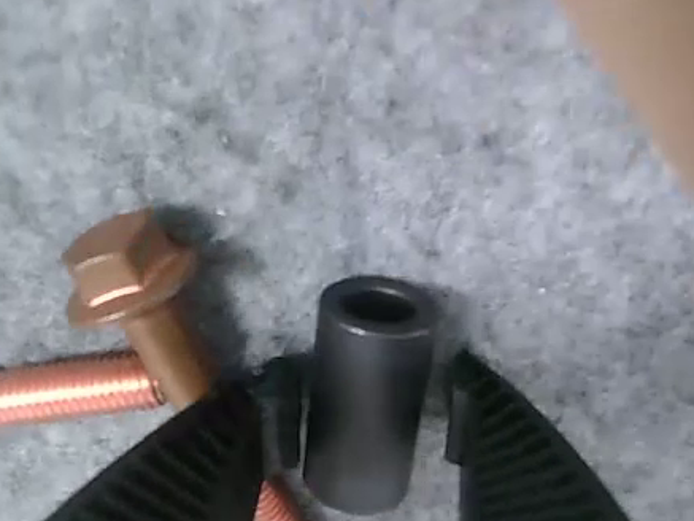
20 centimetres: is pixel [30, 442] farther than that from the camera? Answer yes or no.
No
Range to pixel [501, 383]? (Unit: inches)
4.4 inches
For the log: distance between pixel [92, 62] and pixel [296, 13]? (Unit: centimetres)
2.9 centimetres
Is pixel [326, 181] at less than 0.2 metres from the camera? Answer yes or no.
Yes
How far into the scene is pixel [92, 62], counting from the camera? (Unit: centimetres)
9.7 centimetres
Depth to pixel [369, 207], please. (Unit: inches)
4.2 inches
